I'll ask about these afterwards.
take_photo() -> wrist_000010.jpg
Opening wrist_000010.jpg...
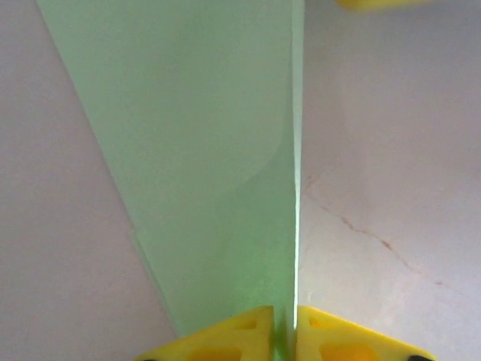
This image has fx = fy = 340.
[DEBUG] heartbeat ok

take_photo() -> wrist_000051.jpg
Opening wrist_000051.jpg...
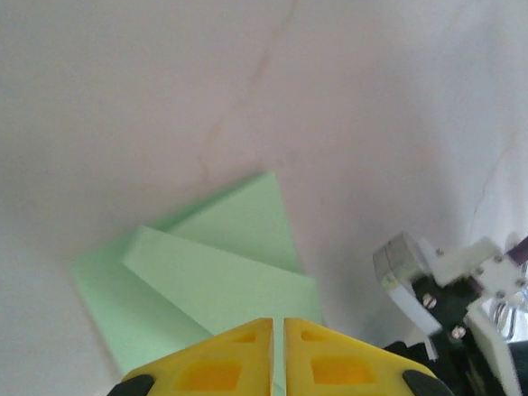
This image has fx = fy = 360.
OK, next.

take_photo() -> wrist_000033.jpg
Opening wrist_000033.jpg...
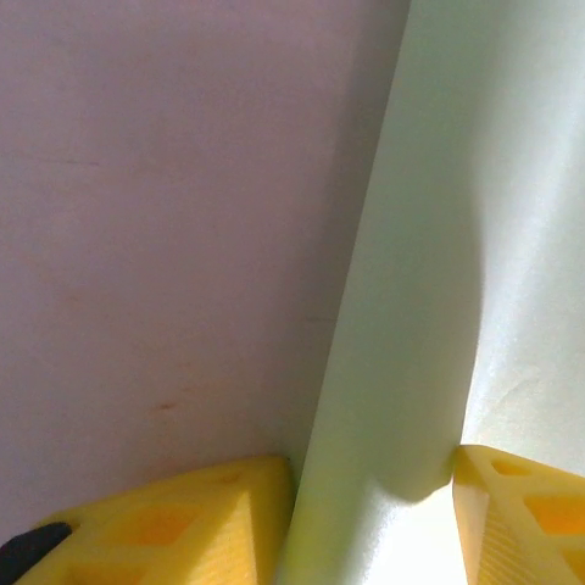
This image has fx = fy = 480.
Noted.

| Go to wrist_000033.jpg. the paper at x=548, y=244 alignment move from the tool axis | 3.3 cm to the right, 4.3 cm up. |
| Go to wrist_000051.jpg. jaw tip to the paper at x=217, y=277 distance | 8.0 cm. |
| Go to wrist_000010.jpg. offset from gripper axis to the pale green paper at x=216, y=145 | 2.2 cm to the left, 3.8 cm up. |
